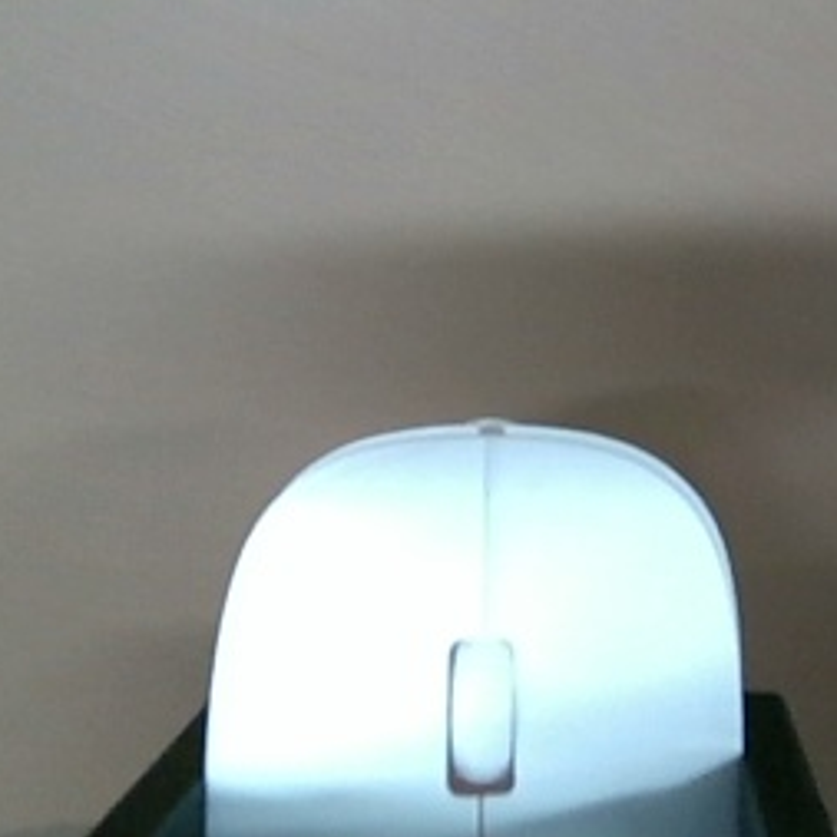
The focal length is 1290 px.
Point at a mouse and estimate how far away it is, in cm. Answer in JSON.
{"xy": [474, 689], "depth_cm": 13.5}
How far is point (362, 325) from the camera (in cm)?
19.9
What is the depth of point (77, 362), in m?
0.20
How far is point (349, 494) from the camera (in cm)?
13.8
